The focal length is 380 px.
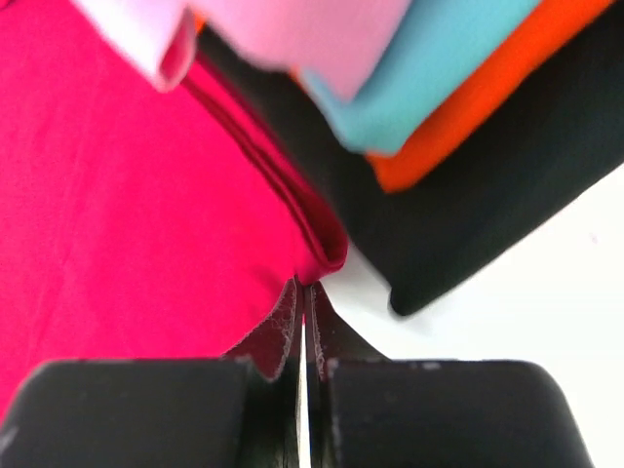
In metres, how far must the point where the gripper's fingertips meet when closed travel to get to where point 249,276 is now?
0.031

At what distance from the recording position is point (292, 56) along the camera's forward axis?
61 millimetres

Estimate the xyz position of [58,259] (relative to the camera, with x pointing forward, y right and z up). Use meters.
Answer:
(0.228, -0.152, -0.015)

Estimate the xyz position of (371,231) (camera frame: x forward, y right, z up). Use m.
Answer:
(0.098, 0.016, 0.001)

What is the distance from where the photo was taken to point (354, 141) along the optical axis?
7.5 cm

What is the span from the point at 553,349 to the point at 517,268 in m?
0.029

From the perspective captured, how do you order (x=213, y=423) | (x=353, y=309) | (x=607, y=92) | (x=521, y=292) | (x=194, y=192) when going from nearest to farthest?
(x=213, y=423) < (x=607, y=92) < (x=521, y=292) < (x=353, y=309) < (x=194, y=192)

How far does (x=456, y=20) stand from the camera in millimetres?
61

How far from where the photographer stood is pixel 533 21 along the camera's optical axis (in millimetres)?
65

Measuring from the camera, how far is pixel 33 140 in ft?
0.732

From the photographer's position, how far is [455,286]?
0.092 metres

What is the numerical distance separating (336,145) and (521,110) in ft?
0.143

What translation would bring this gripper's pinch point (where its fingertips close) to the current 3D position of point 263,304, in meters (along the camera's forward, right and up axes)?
(0.017, -0.018, -0.010)

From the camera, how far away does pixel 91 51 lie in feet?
0.621

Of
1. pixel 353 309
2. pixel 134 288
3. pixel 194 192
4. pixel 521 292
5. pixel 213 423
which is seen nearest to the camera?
pixel 213 423

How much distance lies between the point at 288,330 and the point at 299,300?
2.5 cm

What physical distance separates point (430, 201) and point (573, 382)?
0.088m

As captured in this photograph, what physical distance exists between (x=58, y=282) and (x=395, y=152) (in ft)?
0.761

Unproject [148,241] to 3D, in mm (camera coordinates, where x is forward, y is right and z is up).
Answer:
(191, -81, -3)

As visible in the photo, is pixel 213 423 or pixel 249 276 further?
pixel 249 276

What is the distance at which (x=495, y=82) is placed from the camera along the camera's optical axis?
0.073 m

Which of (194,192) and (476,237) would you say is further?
(194,192)

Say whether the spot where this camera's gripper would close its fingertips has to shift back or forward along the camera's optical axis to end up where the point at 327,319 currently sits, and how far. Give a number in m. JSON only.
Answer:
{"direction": "back", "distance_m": 0.048}

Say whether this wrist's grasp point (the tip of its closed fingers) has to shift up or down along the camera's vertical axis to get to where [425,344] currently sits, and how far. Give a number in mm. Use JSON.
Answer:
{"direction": "down", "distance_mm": 21}

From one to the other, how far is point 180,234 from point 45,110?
0.117m

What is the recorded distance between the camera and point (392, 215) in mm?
94

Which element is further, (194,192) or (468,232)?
(194,192)
